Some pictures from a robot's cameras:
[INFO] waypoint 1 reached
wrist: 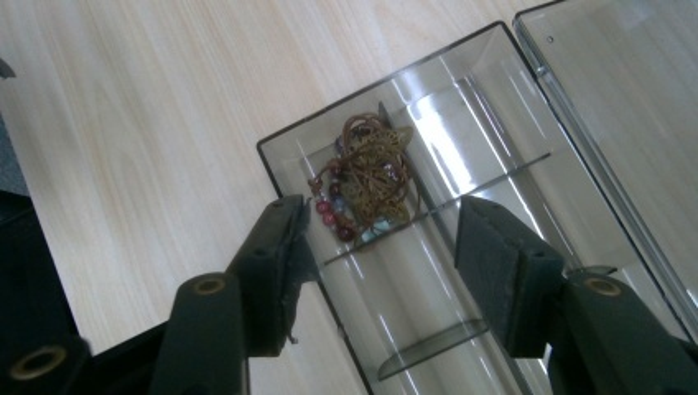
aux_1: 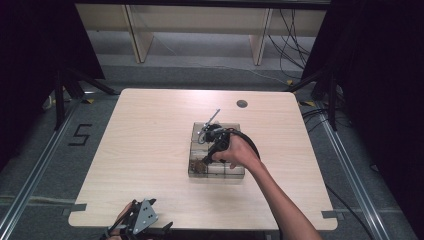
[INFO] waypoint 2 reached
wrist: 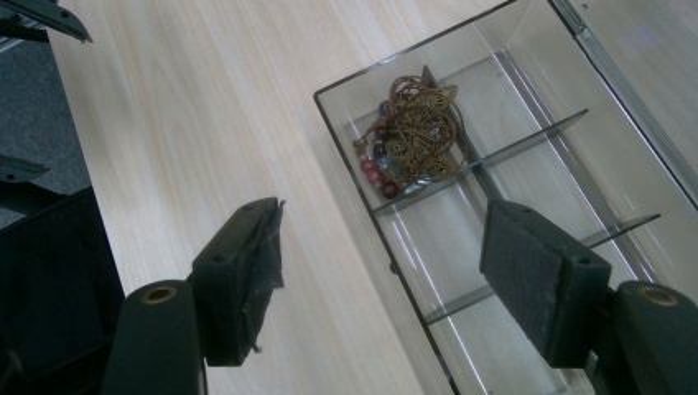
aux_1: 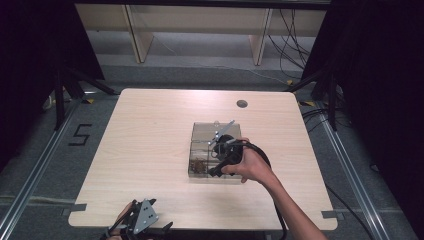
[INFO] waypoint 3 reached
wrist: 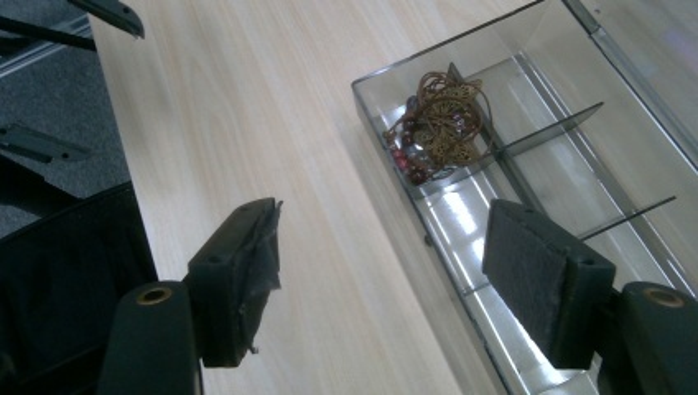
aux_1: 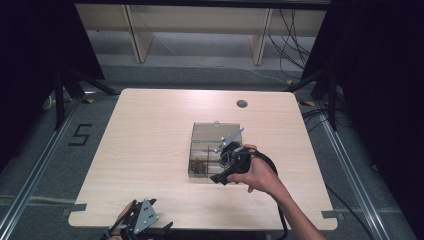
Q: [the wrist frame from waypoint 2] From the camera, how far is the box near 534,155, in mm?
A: 197 millimetres
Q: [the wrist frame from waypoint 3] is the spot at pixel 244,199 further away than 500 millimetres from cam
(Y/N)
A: N
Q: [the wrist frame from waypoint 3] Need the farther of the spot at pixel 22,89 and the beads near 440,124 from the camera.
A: the spot at pixel 22,89
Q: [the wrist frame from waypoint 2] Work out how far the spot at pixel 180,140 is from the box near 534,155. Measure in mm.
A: 213 millimetres
